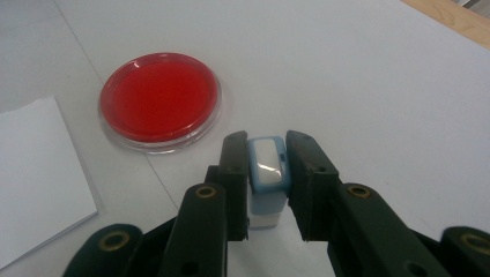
gripper opening for the round red dish seen at 161,96 - 7.6 centimeters.
estimated depth of the round red dish seen at 161,96 - 16.7 centimeters.
